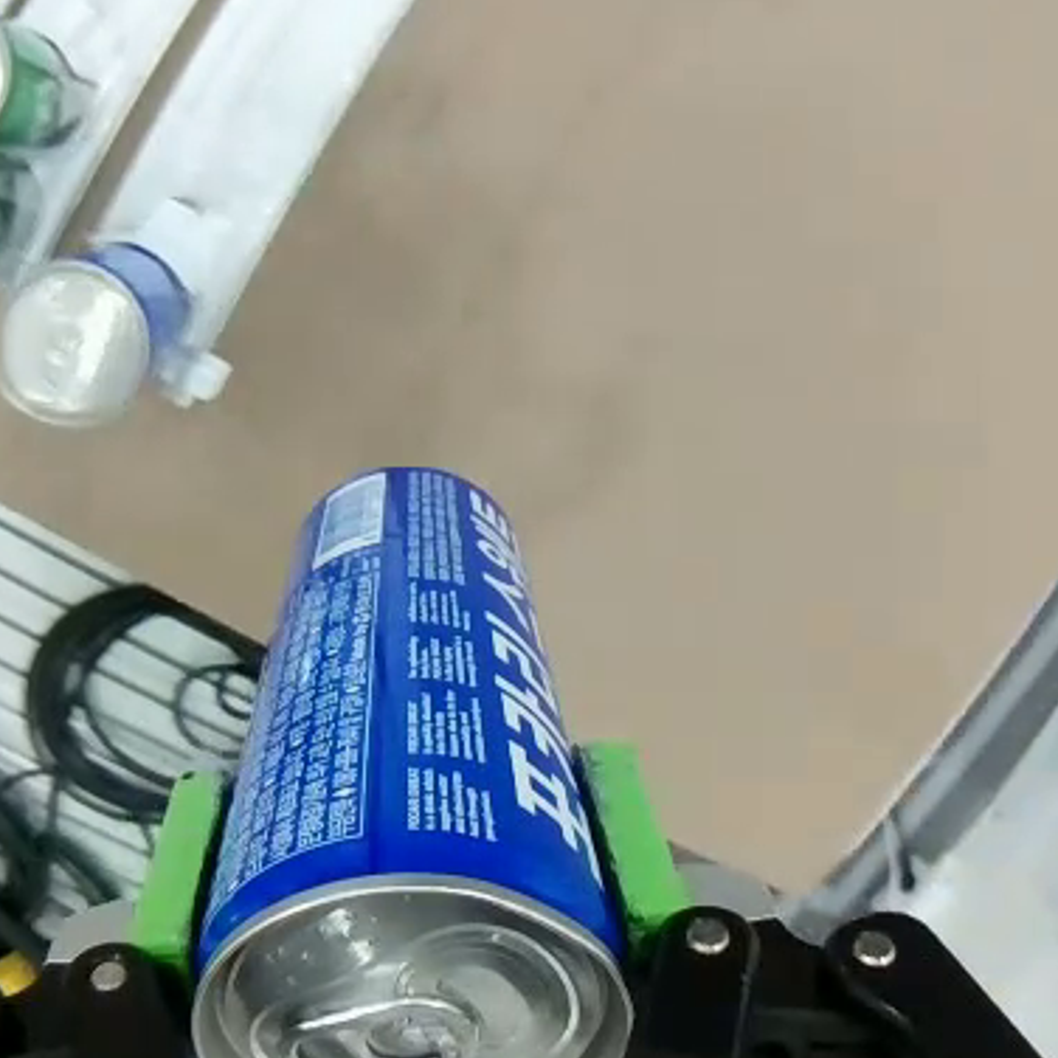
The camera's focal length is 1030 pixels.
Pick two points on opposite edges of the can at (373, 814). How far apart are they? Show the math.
Actual size ≈ 4.3 cm
Edge pixels: (229, 814), (586, 814)
Size in pixels = 586 − 229 = 357 px
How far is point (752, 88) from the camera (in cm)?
43.1
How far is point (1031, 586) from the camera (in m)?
0.54
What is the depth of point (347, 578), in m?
0.16
